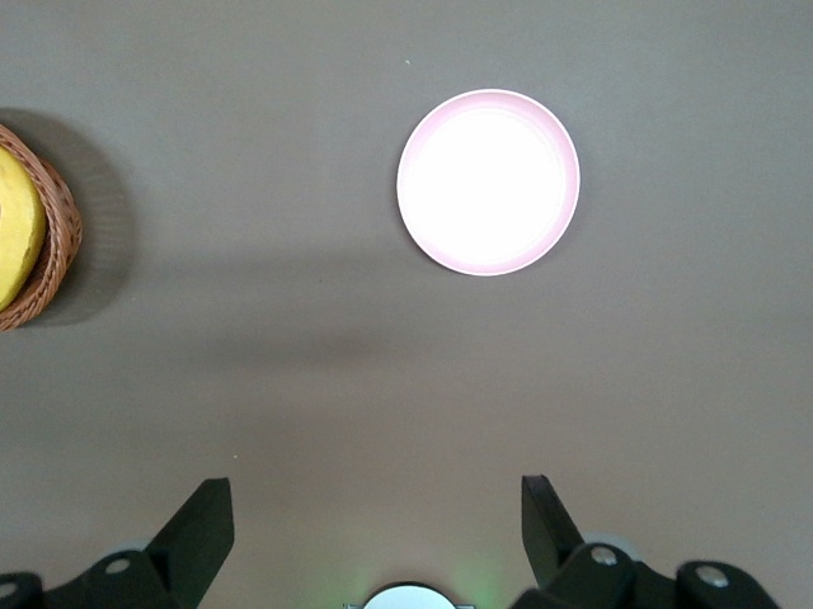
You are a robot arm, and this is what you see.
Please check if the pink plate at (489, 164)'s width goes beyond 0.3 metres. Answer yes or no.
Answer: no
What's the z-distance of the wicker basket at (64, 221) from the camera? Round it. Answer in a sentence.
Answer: From the viewpoint of this photo, the wicker basket at (64, 221) is 0.51 metres away.
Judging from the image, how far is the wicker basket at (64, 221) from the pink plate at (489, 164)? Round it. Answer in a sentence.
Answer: Measured in 3D, the distance from the wicker basket at (64, 221) to the pink plate at (489, 164) is 0.46 metres.
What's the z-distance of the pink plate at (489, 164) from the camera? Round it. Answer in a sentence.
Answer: The pink plate at (489, 164) sits 0.54 metres from the camera.
